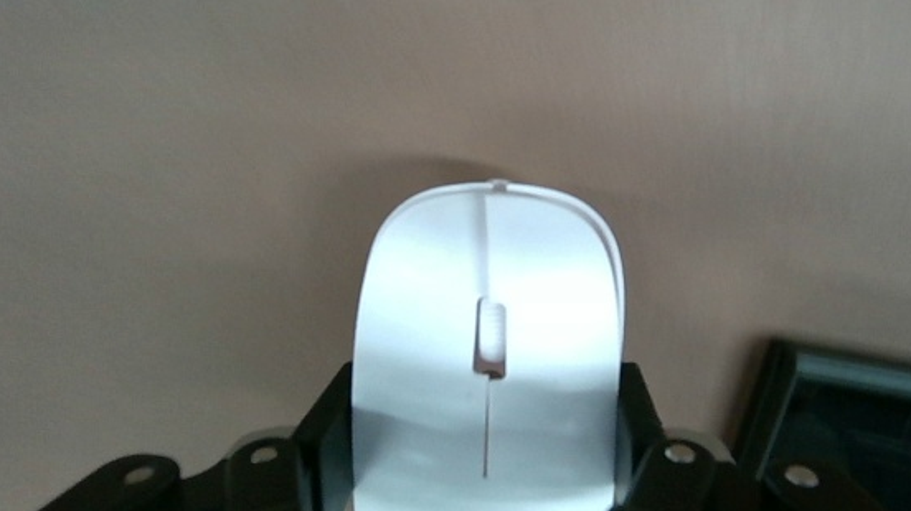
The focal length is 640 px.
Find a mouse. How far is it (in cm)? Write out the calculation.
Position in the image: (489, 345)
Endpoints: (354, 373), (618, 373)
Size in the image = 618 - 354 = 264 px
Physical size ≈ 5.5 cm
Depth = focal length * physical size / size in the image = 640 * 5.5 / 264 = 13.3 cm
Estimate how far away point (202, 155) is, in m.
0.16
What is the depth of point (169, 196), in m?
0.16
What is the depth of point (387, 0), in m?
0.16
